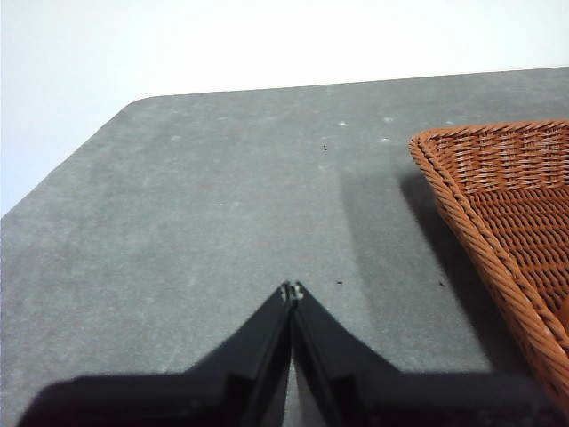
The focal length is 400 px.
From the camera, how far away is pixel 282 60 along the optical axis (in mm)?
702

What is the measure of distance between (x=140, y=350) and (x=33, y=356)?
0.232 ft

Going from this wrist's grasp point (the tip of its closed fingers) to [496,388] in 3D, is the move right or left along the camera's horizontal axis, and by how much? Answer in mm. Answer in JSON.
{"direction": "right", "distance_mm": 28}

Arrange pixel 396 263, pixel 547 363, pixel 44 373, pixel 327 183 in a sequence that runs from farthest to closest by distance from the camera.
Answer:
pixel 327 183, pixel 396 263, pixel 44 373, pixel 547 363

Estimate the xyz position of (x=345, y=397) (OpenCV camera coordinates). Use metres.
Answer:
(0.008, 0.028, 0.062)

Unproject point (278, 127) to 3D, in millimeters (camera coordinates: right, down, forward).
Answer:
(-18, -122, 570)

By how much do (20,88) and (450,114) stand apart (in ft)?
2.359

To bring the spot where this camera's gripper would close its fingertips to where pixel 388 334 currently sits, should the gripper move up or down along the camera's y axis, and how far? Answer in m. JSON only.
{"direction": "down", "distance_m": 0.050}

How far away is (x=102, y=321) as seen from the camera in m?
0.284

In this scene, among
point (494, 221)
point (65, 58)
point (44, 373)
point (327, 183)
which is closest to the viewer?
point (44, 373)

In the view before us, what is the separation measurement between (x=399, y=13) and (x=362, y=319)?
578mm

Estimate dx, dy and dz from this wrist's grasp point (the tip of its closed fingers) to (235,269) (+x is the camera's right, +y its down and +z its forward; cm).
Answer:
(-4.4, 1.7, 18.7)

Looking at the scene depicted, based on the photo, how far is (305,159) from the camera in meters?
0.477

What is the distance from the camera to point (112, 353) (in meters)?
0.260

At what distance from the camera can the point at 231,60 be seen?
2.298 feet

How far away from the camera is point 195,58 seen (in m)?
0.698

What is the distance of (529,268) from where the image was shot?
290 millimetres

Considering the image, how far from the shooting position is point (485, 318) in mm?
264

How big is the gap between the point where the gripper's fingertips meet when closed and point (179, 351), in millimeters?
157

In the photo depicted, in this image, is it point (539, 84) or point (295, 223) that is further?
point (539, 84)

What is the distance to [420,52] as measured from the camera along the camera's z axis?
2.300 feet

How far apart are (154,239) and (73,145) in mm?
523

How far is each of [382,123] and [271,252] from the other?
0.304 m

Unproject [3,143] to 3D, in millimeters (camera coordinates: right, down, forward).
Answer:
(-535, -131, 752)

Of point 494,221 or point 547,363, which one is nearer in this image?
point 547,363

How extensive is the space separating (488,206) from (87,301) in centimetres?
33.7

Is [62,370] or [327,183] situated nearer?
[62,370]
